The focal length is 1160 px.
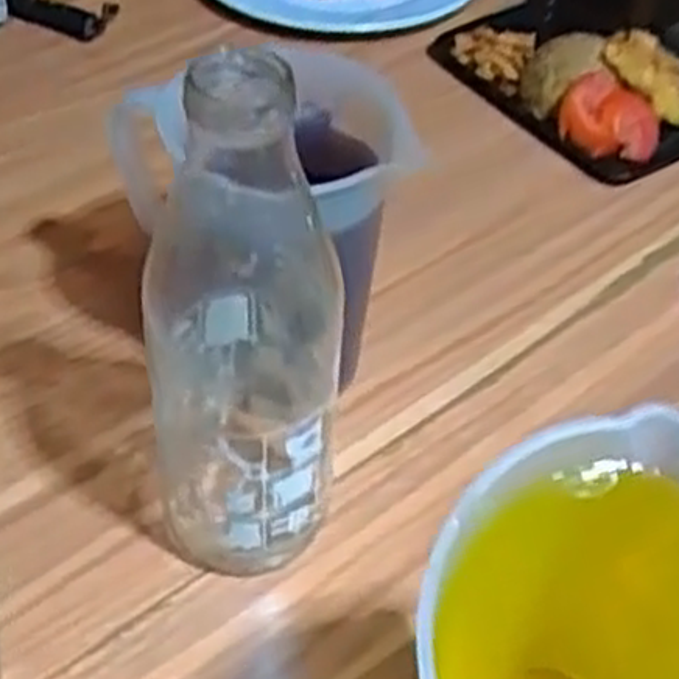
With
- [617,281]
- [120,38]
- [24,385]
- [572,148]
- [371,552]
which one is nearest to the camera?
[371,552]

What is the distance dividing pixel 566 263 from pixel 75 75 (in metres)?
0.41

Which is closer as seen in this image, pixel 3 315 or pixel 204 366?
pixel 204 366

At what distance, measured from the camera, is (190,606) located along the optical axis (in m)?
0.56

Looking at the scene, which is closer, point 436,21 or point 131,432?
point 131,432

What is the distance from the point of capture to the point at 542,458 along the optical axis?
0.37m

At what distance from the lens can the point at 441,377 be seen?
67.6cm

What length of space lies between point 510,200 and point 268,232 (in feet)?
1.02

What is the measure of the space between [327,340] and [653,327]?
28.2 centimetres

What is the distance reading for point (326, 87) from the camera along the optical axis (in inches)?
23.46

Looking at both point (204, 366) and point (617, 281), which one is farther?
point (617, 281)

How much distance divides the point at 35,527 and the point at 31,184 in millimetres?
282

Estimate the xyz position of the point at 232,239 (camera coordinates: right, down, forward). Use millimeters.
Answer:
(-49, -46, 523)

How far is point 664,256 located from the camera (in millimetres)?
757

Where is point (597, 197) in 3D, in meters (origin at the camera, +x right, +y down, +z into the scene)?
(0.177, -0.098, 0.795)

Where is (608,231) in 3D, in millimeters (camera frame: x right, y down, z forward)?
(178, -72, 769)

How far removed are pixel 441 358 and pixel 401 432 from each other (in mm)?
62

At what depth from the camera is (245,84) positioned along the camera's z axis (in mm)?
427

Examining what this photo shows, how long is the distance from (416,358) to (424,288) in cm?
6.0

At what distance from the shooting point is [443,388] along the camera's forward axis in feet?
2.20

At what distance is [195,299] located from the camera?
53.5 centimetres

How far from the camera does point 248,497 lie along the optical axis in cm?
52.0

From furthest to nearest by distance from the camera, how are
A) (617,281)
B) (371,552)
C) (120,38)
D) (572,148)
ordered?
(120,38) → (572,148) → (617,281) → (371,552)
